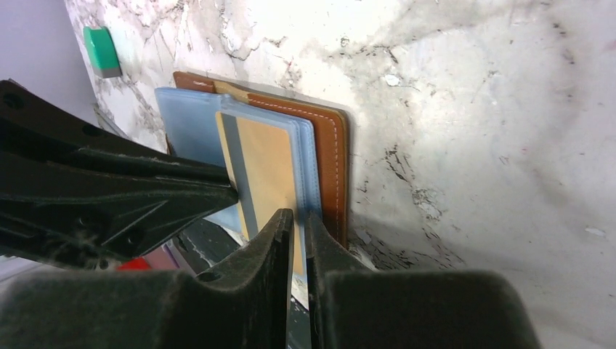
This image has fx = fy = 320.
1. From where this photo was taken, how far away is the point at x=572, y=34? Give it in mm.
I'd say 65 millimetres.
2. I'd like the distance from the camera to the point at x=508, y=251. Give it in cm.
The depth is 9.0 centimetres.
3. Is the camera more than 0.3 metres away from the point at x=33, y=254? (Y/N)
N.
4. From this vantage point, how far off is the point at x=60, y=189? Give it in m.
It's about 0.142 metres away.
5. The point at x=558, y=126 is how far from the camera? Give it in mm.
About 72 millimetres from the camera.
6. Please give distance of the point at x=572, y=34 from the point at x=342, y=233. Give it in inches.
roughly 4.0 inches
